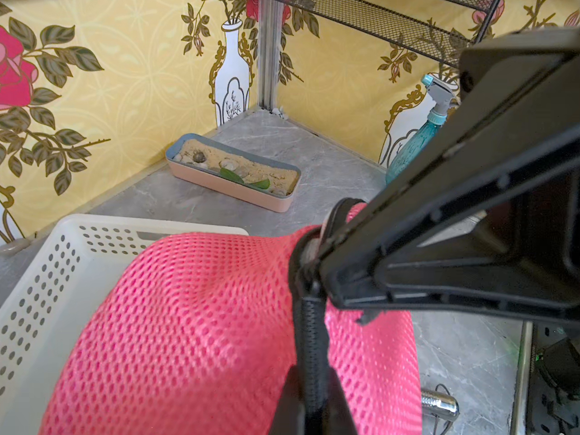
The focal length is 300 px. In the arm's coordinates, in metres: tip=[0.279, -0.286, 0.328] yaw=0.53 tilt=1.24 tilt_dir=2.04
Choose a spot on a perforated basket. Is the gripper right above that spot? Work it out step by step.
Perforated basket: at (11, 324)
Spot straight below the gripper: (307, 383)
Offset right in the image ≈ -0.290 m
Offset up in the image ≈ 0.121 m
Image right, in the arm's axes = (cos(yaw), sin(yaw)) = (cos(0.53), sin(0.53)) = (0.863, 0.506)
Image up, in the arm's axes = (-sin(yaw), cos(yaw)) = (-0.506, 0.863)
Move = offset right × image right + offset up × image up = -0.290 × (0.863, 0.506) + 0.121 × (-0.506, 0.863) = (-0.311, -0.042) m
Target = tip + move = (0.279, -0.286) + (-0.311, -0.042) = (-0.032, -0.328) m
Distance to move = √((-0.311)² + (-0.042)²) = 0.314 m
Lined up (within 0.02 m)? 0.314 ≥ 0.02, so no
